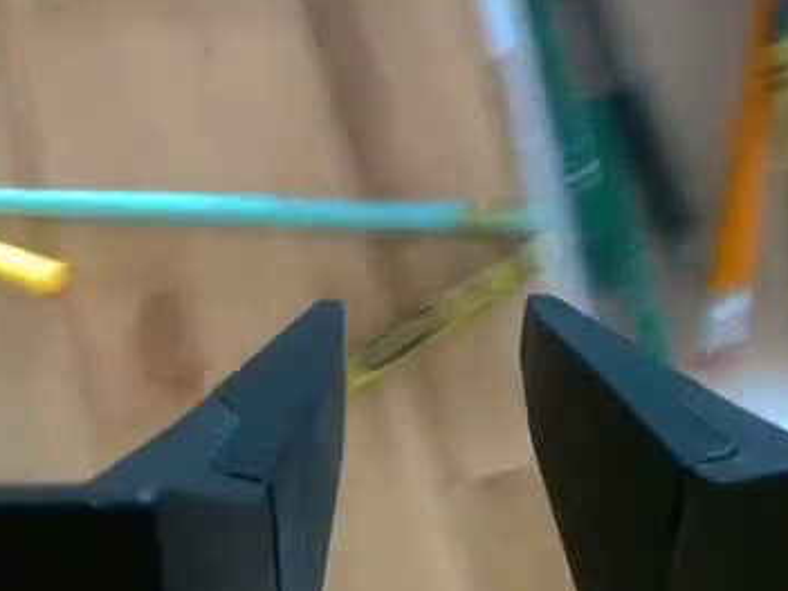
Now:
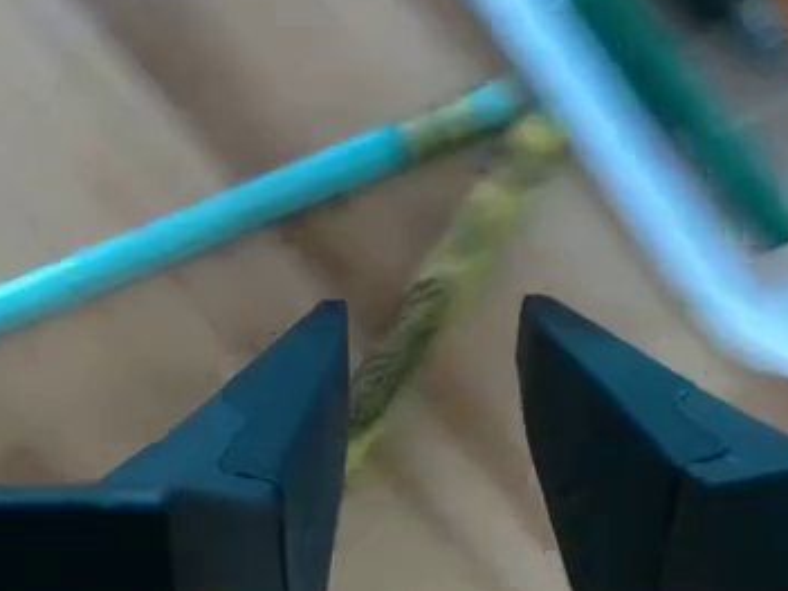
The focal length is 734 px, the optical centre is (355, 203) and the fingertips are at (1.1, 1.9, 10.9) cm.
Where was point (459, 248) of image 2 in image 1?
[467, 294]
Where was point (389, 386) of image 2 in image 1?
[395, 353]
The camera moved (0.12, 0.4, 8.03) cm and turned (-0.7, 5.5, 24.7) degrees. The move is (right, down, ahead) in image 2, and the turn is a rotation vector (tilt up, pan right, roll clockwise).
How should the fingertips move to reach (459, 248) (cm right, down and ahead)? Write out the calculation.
Match in image 1: (467, 294)
Lens distortion: small
Corrected for the turn = (467, 294) rotated by (0.7, -5.5, -24.7) degrees = (423, 245)
Parallax in x = 423 − 459 = -36 px
Pixels from centre = 423 − 355 = 68 px
Depth = (focal length × move right − pixels from centre × move ahead) / parallax = (734 × 0.12 − 68 × 8.03) / (-36) = (88.08 − 546.04) / (-36) = -457.96 / (-36) = 12.7 cm
Right of the camera = (x − centre x) × depth / focal length = (459 − 355) × 12.7 / 734 = 1.8 cm
Down from the camera = (y − centre y) × depth / focal length = (248 − 203) × 12.7 / 734 = 0.8 cm
From the fingertips = (right, down, depth) − fingertips = (1.8, 0.8, 12.7) − (1.1, 1.9, 10.9) = (0.7, -1.1, 1.8) cm
Between the fingers? no
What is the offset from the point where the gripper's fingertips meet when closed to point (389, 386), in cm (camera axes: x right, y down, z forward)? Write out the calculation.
Match in image 1: (395, 353)
Lens distortion: small
Corrected for the turn = (395, 353) rotated by (0.7, -5.5, -24.7) degrees = (383, 328)
Parallax in y = 328 − 386 = -58 px
Pixels from centre = 328 − 203 = 125 px
Depth = (focal length × move down − pixels from centre × move ahead) / parallax = (734 × 0.4 − 125 × 8.03) / (-58) = (293.6 − 1003.75) / (-58) = -710.15 / (-58) = 12.2 cm
Right of the camera = (x − centre x) × depth / focal length = (389 − 355) × 12.2 / 734 = 0.6 cm
Down from the camera = (y − centre y) × depth / focal length = (386 − 203) × 12.2 / 734 = 3.0 cm
From the fingertips = (right, down, depth) − fingertips = (0.6, 3.0, 12.2) − (1.1, 1.9, 10.9) = (-0.5, 1.1, 1.3) cm
Between the fingers? maybe
